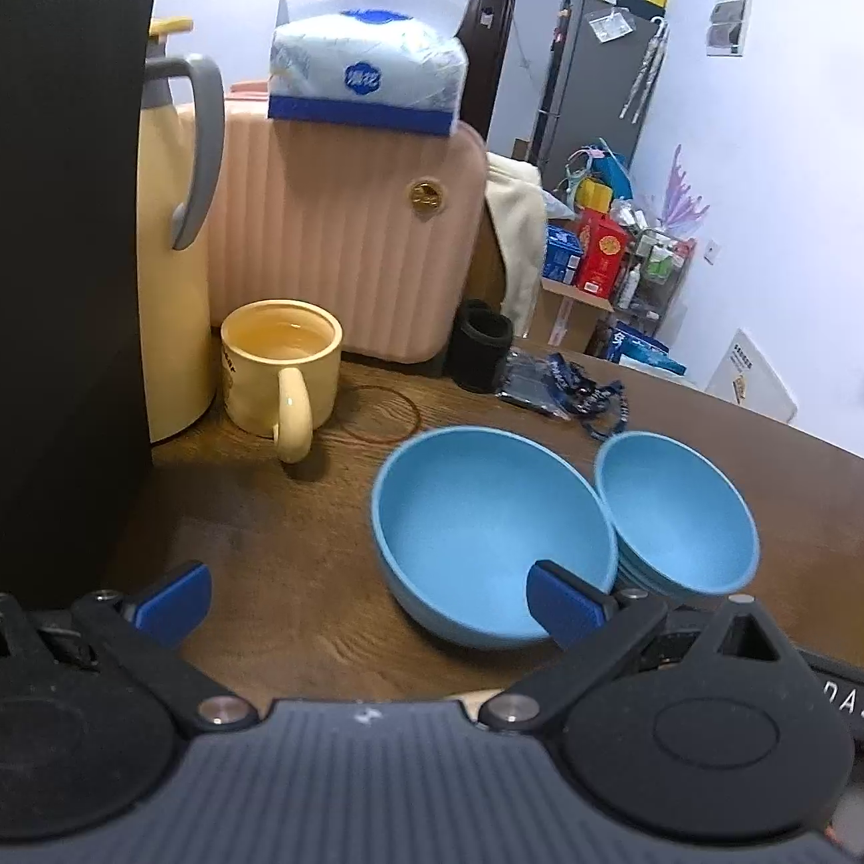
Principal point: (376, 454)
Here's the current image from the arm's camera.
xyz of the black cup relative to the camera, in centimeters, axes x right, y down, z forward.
(10.5, -9.1, 45.3)

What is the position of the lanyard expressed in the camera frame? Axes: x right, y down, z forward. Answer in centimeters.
(20.5, -5.2, 49.2)

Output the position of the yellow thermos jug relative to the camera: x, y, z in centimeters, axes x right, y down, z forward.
(-12.9, -11.6, 29.4)

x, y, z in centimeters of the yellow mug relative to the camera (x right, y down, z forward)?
(-6.5, -5.0, 35.1)

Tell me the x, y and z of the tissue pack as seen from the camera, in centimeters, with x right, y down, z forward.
(-0.3, -26.3, 28.3)

